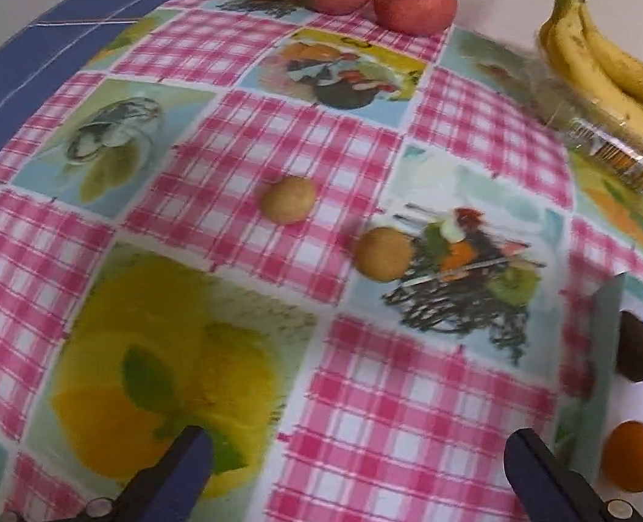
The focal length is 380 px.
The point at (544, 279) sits 189 mm from the camera.
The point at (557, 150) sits 248 mm from the camera.
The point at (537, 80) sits 243 mm from the camera.
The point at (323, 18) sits 315 mm from the camera.
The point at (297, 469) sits 133 mm from the camera.
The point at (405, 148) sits 220 mm from the camera.
